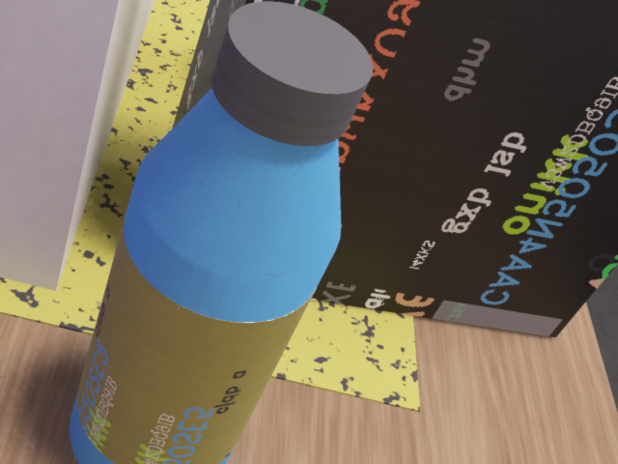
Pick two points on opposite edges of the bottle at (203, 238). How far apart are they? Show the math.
Real span ~ 4.6 cm
Edges: (124, 216), (322, 272)
Span in the image = sqrt((322 - 124)**2 + (272 - 216)**2) = 206 px
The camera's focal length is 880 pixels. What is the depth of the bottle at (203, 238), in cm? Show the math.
Distance = focal length * real span / span in the image = 880 * 4.6 / 206 = 19.7 cm
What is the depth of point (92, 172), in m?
0.31
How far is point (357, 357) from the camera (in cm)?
31.3
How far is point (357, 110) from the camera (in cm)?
26.3
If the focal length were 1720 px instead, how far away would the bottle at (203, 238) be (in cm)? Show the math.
Distance = focal length * real span / span in the image = 1720 * 4.6 / 206 = 38.4 cm
